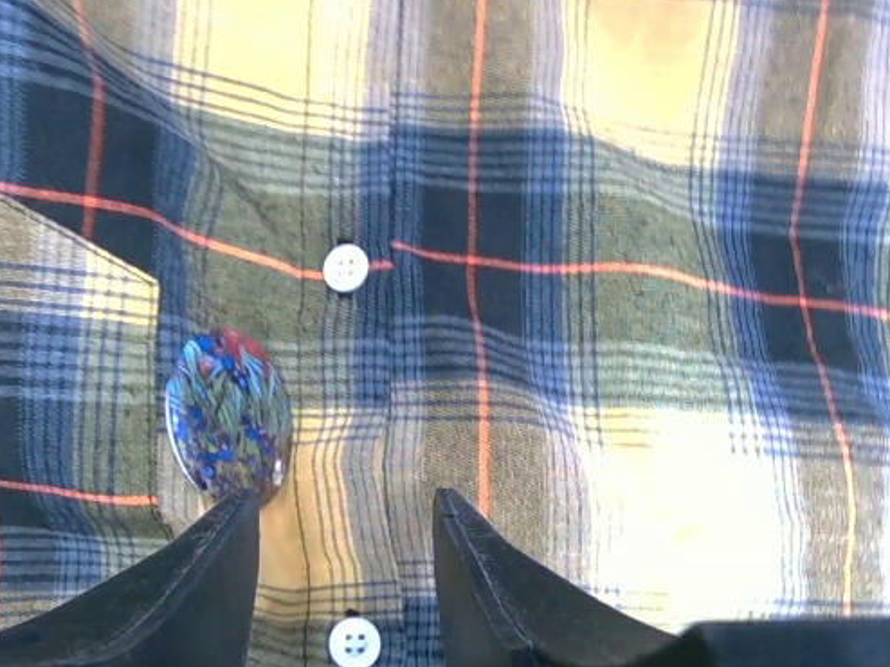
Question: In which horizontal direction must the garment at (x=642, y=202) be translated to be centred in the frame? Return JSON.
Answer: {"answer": "left"}

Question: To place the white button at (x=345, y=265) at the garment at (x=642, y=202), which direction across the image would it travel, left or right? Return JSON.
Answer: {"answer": "right"}

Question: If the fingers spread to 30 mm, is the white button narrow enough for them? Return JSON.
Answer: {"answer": true}

